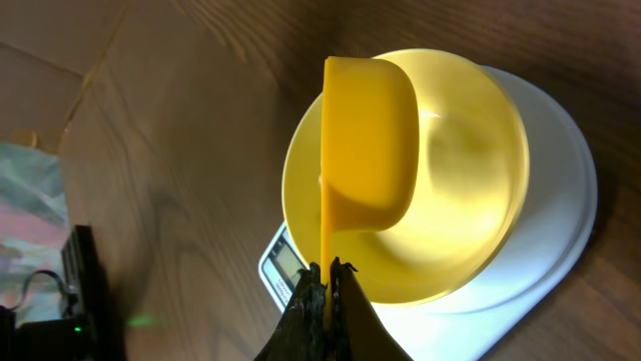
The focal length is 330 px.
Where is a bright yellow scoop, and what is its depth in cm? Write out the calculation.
Location: (371, 109)
Edge pixels: (321, 170), (415, 171)
Apparent span = sqrt((415 - 321)**2 + (171 - 170)**2) = 94 px
Real span ~ 2.9 cm
Depth = focal length * real span / apparent span = 330 * 2.9 / 94 = 10.2 cm
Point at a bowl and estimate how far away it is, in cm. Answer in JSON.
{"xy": [417, 260], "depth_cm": 16.7}
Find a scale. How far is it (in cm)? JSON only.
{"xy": [448, 329], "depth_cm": 17.3}
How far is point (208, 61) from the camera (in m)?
0.435
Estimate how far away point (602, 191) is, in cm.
16.6
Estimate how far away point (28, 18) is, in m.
0.634
